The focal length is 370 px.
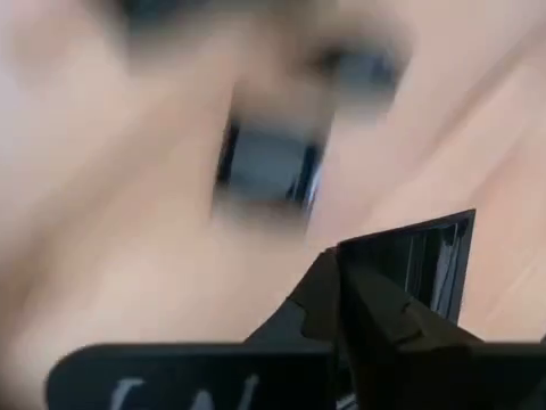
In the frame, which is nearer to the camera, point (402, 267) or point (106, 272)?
point (106, 272)

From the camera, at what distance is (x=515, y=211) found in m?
0.277

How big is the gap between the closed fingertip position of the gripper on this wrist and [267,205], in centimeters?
13.5

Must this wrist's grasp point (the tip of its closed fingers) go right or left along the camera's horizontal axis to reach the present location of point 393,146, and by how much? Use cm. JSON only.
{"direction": "right", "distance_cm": 6.4}

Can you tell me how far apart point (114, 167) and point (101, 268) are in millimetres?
59

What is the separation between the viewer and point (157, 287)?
231 millimetres

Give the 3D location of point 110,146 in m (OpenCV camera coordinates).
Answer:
(-0.092, -0.034, 0.220)

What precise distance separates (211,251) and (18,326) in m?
0.113

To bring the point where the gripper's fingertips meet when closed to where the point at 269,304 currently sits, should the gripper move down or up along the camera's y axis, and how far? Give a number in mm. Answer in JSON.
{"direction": "down", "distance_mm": 46}

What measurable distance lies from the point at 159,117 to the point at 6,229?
103 mm

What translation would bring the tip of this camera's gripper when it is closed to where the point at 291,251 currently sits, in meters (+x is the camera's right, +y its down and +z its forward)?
(-0.007, 0.010, 0.137)

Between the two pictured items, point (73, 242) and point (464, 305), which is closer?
point (73, 242)

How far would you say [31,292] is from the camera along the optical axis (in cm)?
21.9

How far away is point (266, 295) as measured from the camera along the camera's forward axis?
244 mm

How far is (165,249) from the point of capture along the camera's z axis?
0.756ft

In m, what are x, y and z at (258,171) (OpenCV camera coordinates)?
(-0.008, -0.021, 0.229)

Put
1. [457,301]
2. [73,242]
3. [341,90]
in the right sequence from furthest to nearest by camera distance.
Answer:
[457,301] > [341,90] > [73,242]

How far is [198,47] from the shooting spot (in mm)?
225

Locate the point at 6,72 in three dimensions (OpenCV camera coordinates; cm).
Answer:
(-14.1, -7.0, 20.8)

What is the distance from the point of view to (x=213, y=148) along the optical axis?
231mm

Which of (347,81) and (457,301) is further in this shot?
(457,301)

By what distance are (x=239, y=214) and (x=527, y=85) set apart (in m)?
0.243

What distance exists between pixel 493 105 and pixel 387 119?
0.090m

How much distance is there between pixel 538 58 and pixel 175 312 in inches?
12.84

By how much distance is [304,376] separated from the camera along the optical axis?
3.4 centimetres

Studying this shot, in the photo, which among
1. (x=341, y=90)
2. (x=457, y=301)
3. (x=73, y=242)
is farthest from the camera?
(x=457, y=301)

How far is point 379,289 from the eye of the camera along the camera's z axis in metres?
0.077
